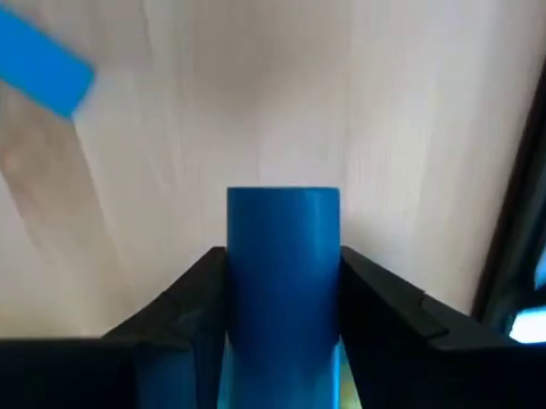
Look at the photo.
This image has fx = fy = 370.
Prompt: Looking at this photo, what's the depth of the smooth blue cylinder block near (283,244)? (Unit: cm)
Response: 8.5 cm

Prompt: Depth estimate for the surface at (278,182), please. (Unit: cm)
Response: 21.1 cm

Prompt: How far off is the smooth blue cylinder block near (283,244) from the surface at (264,219)? (Unit: cm)
Response: 0.7 cm

Prompt: Distance of the surface at (264,219) from the lens? (Unit: cm)
Response: 8.6 cm

